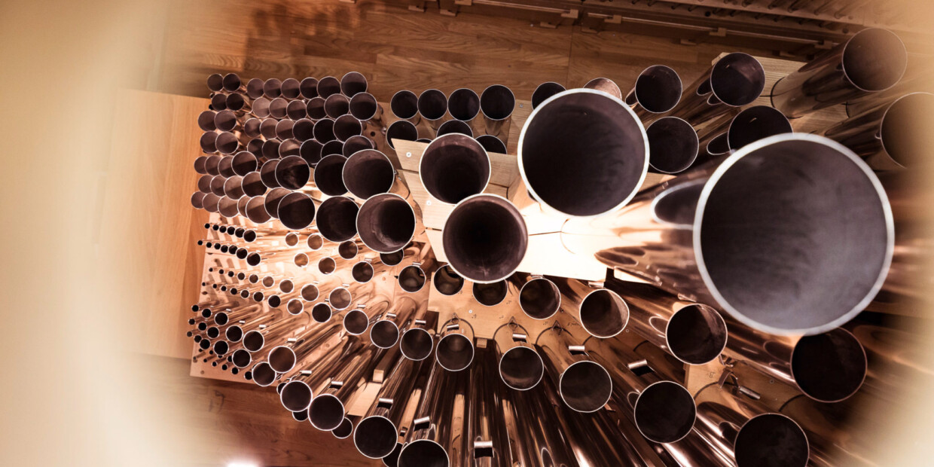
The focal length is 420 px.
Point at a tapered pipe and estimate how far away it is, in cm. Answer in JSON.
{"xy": [758, 234], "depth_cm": 33.1}
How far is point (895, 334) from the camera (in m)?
0.438
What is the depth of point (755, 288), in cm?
31.7
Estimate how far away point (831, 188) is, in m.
0.308
